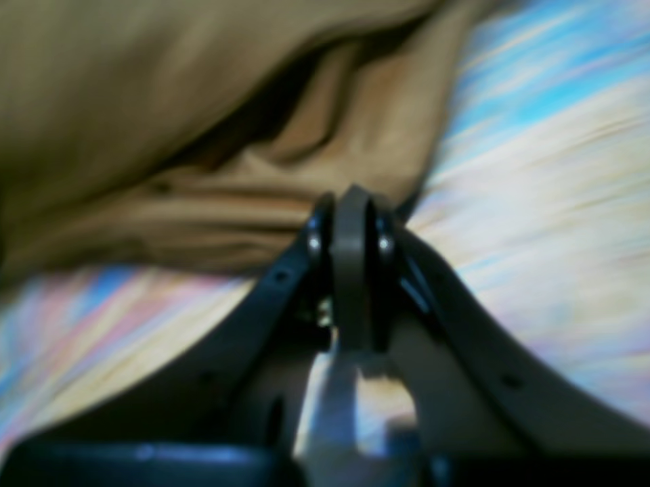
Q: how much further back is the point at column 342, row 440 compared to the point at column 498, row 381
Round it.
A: 0.07 m
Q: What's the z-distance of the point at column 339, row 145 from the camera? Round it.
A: 0.16 m
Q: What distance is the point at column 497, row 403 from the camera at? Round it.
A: 0.05 m
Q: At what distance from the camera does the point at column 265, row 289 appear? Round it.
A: 0.08 m
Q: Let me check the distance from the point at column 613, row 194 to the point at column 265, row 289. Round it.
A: 0.15 m
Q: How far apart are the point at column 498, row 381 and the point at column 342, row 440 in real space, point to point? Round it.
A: 0.09 m
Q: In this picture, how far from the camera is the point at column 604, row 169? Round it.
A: 0.15 m
